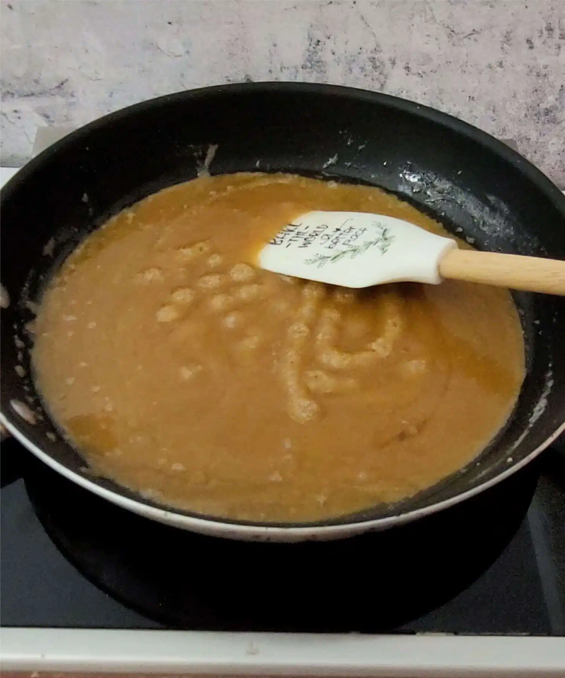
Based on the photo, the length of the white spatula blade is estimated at 90 mm.
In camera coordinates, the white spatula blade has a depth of 512 mm.
